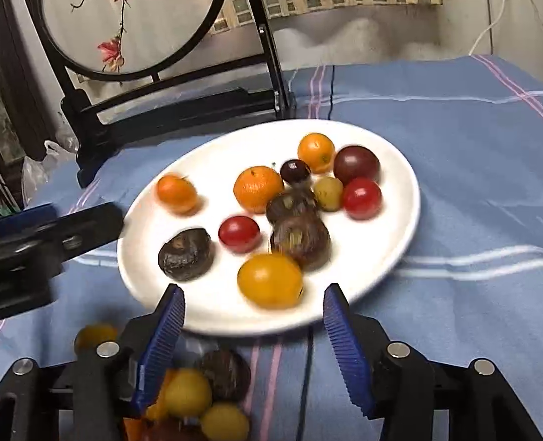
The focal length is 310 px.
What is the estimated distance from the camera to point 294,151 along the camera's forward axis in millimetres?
326

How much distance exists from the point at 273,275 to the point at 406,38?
1027mm

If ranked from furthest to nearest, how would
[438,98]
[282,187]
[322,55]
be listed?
1. [322,55]
2. [438,98]
3. [282,187]

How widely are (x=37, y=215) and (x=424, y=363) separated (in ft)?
0.743

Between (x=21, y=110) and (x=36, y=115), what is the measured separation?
99mm

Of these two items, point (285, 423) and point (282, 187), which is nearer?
point (285, 423)

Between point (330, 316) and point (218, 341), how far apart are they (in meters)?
0.112

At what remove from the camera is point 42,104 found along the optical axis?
48.03 inches

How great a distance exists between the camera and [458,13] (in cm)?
70.8

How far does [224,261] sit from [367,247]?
11.0 centimetres

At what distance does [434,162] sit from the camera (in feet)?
0.908

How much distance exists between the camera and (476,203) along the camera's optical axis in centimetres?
22.2

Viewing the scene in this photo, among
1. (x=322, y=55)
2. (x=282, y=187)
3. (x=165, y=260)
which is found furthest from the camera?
(x=322, y=55)

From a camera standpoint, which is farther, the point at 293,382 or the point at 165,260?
the point at 165,260

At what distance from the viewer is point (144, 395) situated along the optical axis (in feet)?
0.209

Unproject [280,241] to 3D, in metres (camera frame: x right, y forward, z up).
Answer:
(0.006, 0.206, -0.014)

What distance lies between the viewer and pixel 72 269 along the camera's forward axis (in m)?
0.281

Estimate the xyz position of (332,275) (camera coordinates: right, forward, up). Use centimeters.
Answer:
(4.2, 20.6, -3.8)

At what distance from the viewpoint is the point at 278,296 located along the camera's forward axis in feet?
0.582

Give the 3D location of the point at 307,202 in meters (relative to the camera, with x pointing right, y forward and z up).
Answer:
(0.027, 0.232, 0.014)

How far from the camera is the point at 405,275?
196 millimetres

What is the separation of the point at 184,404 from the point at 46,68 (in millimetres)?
1686

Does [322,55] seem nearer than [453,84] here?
No
